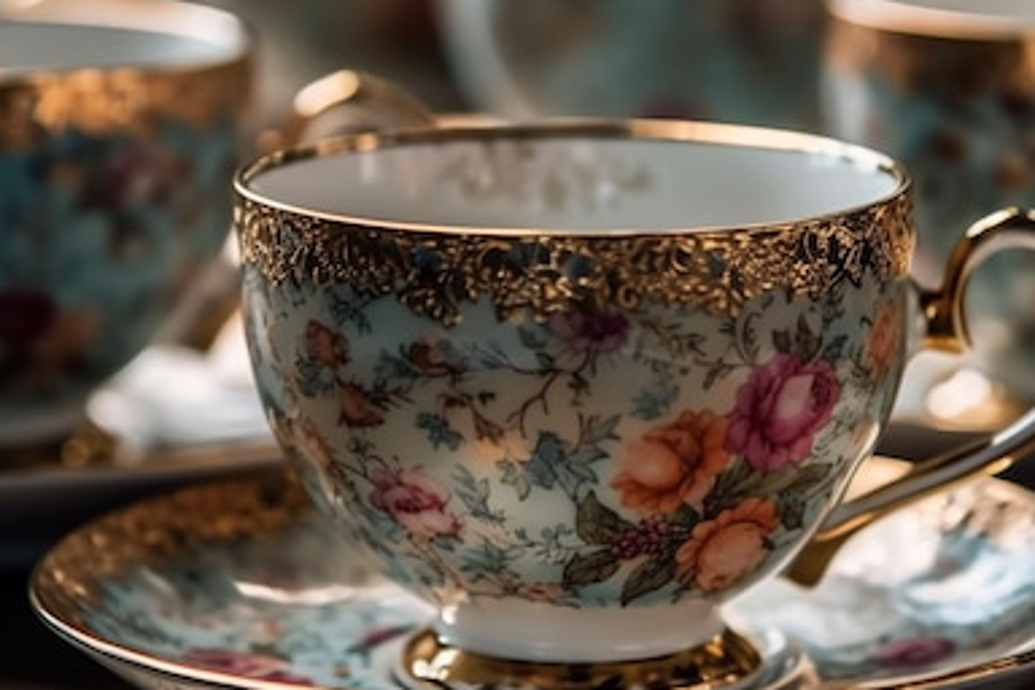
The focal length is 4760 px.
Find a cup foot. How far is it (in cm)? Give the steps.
Position in the image: (583, 675)
Endpoints: (400, 675), (761, 672)
Size in the image = √((761 − 400)² + (675 − 672)²) = 361 px
Real size ≈ 4.8 cm
Depth = focal length × real size / size in the image = 4760 × 4.8 / 361 = 63.3 cm
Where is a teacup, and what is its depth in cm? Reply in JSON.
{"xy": [602, 378], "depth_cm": 60.5}
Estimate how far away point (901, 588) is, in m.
0.673
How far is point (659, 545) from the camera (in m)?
0.619
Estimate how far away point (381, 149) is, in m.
0.675
